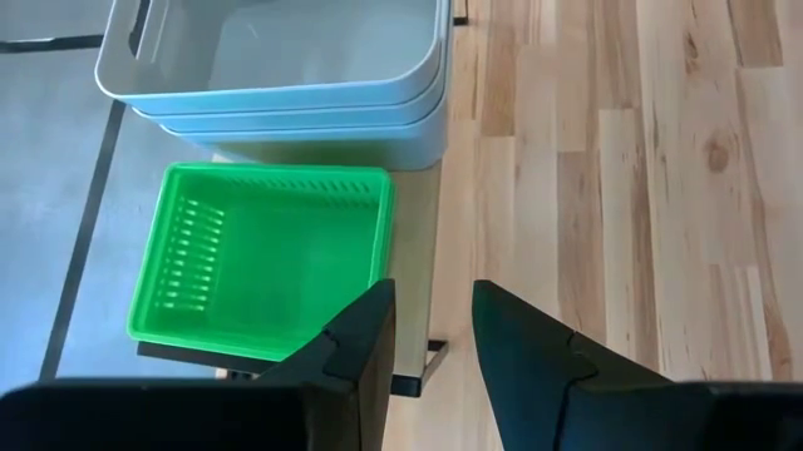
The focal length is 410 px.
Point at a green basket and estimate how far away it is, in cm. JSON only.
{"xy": [257, 257], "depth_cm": 30.8}
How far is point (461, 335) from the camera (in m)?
0.414
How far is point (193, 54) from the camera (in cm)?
29.4
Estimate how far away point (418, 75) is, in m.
0.193
